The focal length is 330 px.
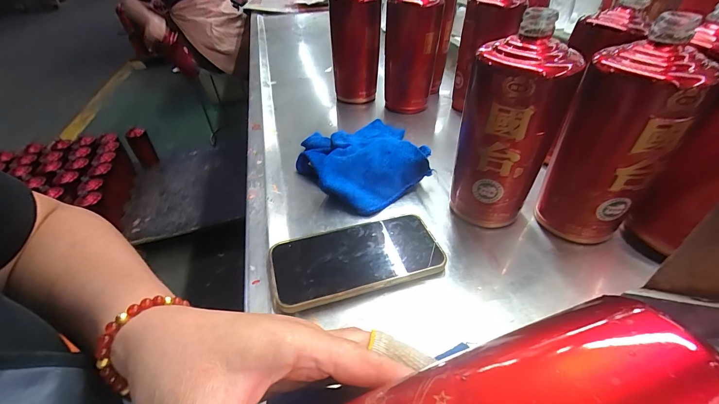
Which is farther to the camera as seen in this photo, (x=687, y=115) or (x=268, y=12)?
(x=268, y=12)

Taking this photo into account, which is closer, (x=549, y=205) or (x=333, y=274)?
(x=333, y=274)

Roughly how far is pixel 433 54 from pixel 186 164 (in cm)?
128.4

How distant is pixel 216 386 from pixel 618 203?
0.333 metres

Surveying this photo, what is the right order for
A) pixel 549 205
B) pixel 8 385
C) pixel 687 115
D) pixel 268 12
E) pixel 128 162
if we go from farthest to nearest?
pixel 128 162, pixel 268 12, pixel 549 205, pixel 687 115, pixel 8 385

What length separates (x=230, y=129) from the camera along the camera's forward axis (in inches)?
71.38

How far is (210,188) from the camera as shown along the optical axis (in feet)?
4.692

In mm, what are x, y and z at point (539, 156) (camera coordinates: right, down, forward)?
(158, -40, 293)

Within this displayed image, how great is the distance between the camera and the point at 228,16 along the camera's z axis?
49.41 inches

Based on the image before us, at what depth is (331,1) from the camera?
52.9 centimetres

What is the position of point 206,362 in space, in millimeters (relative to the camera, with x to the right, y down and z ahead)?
(-68, 71, 147)

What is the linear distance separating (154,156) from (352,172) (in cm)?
139.6

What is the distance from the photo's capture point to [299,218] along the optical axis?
0.378 m

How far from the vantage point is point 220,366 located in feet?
0.484

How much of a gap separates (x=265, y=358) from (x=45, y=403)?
0.107 metres

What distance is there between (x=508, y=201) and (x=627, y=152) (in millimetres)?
99

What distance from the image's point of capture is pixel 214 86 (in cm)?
186.9

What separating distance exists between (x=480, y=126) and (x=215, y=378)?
0.275 m

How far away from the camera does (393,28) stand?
1.899ft

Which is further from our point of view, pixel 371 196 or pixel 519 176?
pixel 371 196

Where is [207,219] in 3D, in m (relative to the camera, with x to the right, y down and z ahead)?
(-0.597, 0.070, 1.311)

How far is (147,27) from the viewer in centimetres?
113.9

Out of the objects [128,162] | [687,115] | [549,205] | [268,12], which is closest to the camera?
[687,115]
